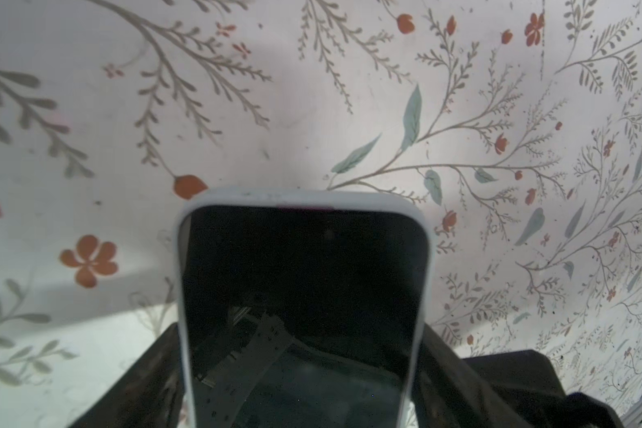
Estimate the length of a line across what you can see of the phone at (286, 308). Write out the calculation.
Actual span: about 7.2 cm
Edges: (179, 308), (423, 308)
Apparent span = 423 - 179 = 244 px
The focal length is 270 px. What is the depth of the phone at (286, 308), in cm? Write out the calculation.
Distance from the camera = focal length * actual span / apparent span = 270 * 7.2 / 244 = 8.0 cm
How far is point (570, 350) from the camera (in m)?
0.284
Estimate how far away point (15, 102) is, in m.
0.077
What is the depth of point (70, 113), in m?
0.082
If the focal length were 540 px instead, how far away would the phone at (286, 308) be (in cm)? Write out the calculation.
Distance from the camera = focal length * actual span / apparent span = 540 * 7.2 / 244 = 15.9 cm
